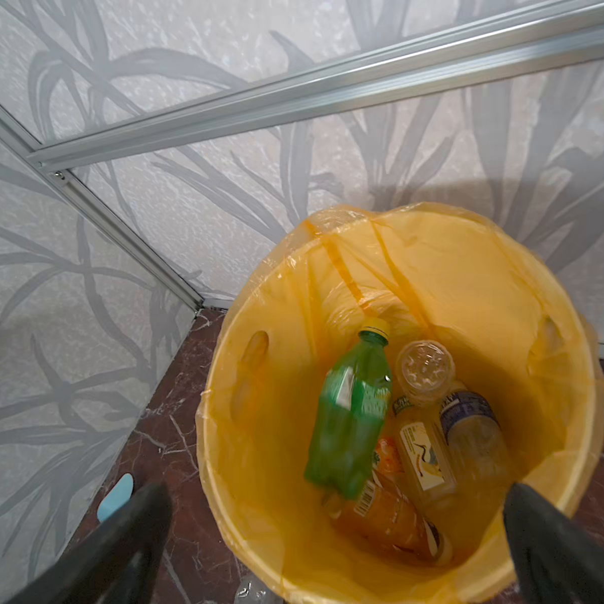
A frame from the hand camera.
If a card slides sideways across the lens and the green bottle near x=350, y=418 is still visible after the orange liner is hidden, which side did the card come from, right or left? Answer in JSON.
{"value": "right"}
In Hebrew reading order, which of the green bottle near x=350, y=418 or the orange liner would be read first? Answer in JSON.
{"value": "the orange liner"}
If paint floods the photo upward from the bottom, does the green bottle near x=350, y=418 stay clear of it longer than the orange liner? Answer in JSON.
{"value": "no"}
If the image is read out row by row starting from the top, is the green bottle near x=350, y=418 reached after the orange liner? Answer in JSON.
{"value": "yes"}
